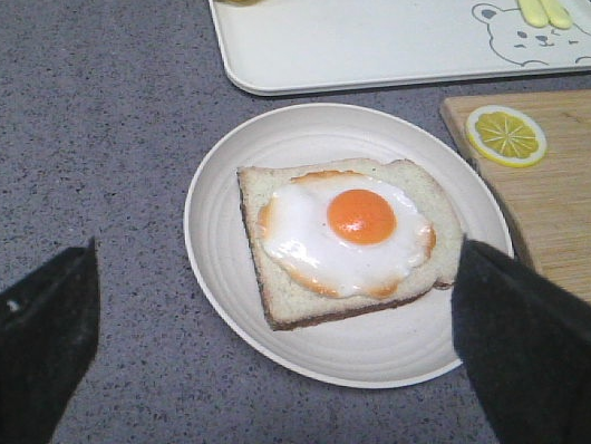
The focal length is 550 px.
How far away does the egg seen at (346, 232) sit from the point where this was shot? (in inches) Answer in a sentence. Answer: The egg seen at (346, 232) sits 12.7 inches from the camera.
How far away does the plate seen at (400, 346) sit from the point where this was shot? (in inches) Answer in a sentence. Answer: The plate seen at (400, 346) sits 12.0 inches from the camera.
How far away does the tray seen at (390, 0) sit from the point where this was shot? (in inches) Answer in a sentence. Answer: The tray seen at (390, 0) sits 21.1 inches from the camera.
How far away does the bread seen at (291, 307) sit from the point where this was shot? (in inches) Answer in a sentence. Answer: The bread seen at (291, 307) sits 11.8 inches from the camera.
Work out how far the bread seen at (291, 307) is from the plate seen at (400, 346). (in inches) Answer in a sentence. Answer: As the crow flies, the bread seen at (291, 307) to the plate seen at (400, 346) is 2.6 inches.
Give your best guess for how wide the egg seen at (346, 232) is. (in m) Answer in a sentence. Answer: The width of the egg seen at (346, 232) is 0.089 meters.
